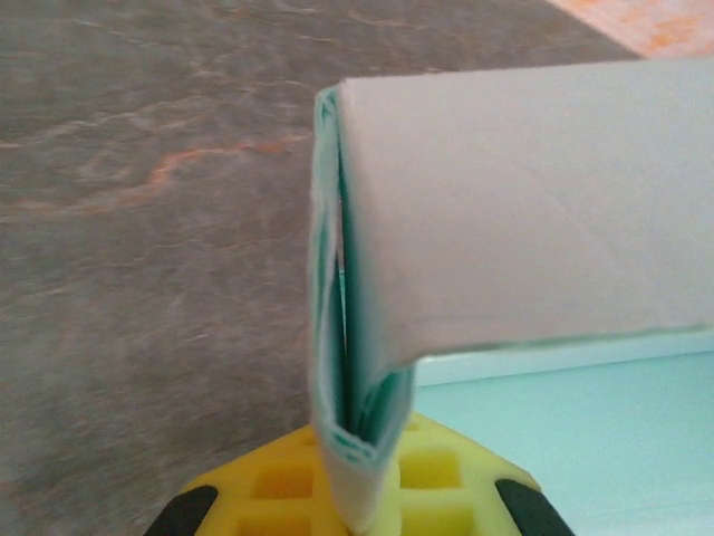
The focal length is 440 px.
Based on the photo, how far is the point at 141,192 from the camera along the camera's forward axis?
8.10 inches

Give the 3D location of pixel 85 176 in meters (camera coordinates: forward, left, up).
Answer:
(0.196, 0.120, 0.041)

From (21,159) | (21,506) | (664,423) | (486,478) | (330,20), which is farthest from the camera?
(330,20)

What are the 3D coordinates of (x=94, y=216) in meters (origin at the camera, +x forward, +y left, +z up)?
(0.193, 0.114, 0.024)

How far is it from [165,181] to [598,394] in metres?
0.20

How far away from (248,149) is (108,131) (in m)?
0.07

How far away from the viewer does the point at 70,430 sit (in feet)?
0.56

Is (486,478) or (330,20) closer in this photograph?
(486,478)

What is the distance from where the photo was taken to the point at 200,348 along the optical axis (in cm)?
20.1

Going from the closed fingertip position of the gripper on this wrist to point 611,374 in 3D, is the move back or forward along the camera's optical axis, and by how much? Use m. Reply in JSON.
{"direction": "forward", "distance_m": 0.038}

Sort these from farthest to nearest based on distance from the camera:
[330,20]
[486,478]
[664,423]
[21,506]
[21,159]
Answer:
[330,20], [21,159], [21,506], [664,423], [486,478]

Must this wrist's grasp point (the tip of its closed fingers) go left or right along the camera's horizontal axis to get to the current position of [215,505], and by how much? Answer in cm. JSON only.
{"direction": "left", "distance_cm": 2.0}

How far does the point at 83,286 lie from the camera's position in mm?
184

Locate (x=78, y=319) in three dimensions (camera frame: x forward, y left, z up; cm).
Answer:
(18.1, 11.3, -2.1)

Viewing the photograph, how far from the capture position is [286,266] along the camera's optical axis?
0.23m

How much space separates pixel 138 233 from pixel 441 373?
0.15 m

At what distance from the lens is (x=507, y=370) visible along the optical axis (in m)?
0.13

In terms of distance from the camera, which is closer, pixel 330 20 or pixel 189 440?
pixel 189 440

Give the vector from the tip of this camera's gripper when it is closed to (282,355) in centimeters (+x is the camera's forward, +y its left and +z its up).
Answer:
(12.7, 3.6, -0.9)

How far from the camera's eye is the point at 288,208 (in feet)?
0.80

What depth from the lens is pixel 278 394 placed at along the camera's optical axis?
21.4cm

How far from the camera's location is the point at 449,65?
1.137ft

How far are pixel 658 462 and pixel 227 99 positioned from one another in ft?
0.80

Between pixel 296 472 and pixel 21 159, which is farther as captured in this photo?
pixel 21 159

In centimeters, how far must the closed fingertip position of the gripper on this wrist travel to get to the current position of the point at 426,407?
3.8

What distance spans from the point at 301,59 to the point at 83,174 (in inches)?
5.84

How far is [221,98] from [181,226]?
78 mm
